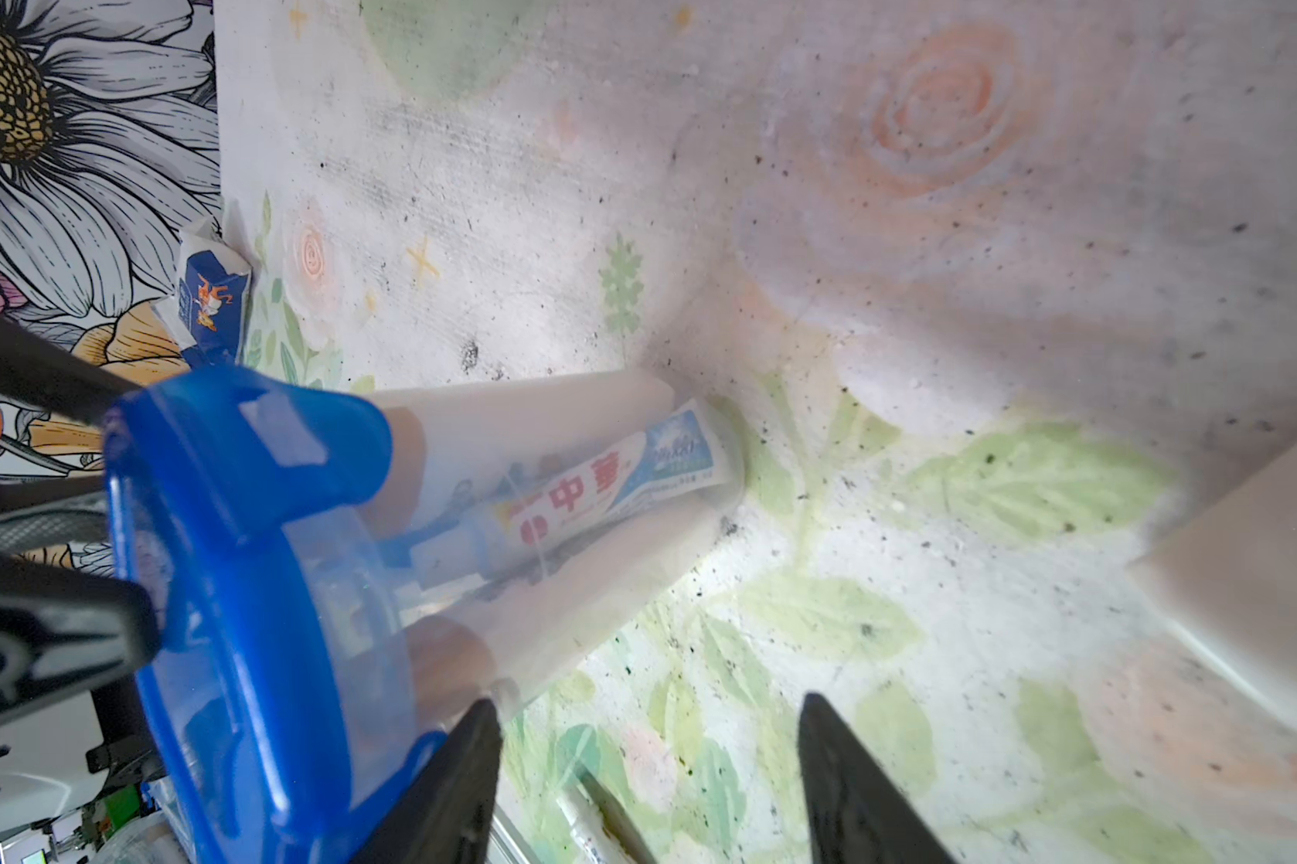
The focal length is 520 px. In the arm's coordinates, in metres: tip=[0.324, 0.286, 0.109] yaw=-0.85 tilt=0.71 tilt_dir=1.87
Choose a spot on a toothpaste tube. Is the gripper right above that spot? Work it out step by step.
Toothpaste tube: at (661, 463)
Spot straight below the gripper: (829, 542)
Error right in the image ≈ -0.041 m
Error up in the image ≈ 0.026 m
Image right, in the arm's axes = (cos(yaw), sin(yaw)) = (cos(-0.85), sin(-0.85)) = (0.660, -0.751)
Image up, in the arm's axes = (-sin(yaw), cos(yaw)) = (0.751, 0.660)
Move = error right * image right + error up * image up = -0.041 * (0.660, -0.751) + 0.026 * (0.751, 0.660) = (-0.008, 0.048) m
New position = tip + move = (0.324, 0.286) + (-0.008, 0.048) = (0.316, 0.334) m
Distance to move = sqrt((-0.008)^2 + 0.048^2) = 0.049 m
Lined up (within 0.02 m)? 0.049 >= 0.02, so no
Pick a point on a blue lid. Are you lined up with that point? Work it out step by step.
Blue lid: at (243, 463)
Spot straight below the gripper: (829, 542)
Error right in the image ≈ -0.039 m
Error up in the image ≈ 0.048 m
Image right, in the arm's axes = (cos(yaw), sin(yaw)) = (cos(-0.85), sin(-0.85)) = (0.660, -0.751)
Image up, in the arm's axes = (-sin(yaw), cos(yaw)) = (0.751, 0.660)
Move = error right * image right + error up * image up = -0.039 * (0.660, -0.751) + 0.048 * (0.751, 0.660) = (0.010, 0.061) m
New position = tip + move = (0.324, 0.286) + (0.010, 0.061) = (0.334, 0.347) m
Distance to move = sqrt(0.010^2 + 0.061^2) = 0.062 m
Lined up (within 0.02 m)? 0.062 >= 0.02, so no
